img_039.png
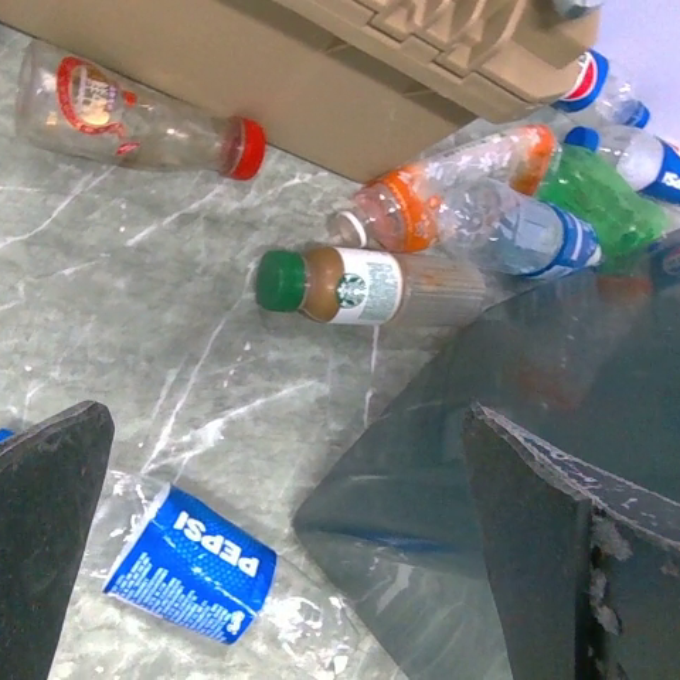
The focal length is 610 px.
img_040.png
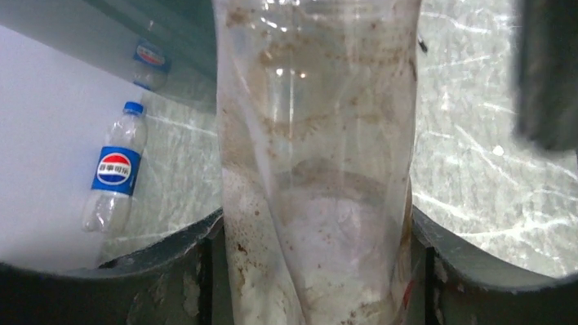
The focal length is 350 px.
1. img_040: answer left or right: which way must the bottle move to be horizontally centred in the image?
right
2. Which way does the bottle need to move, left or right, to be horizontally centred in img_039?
right
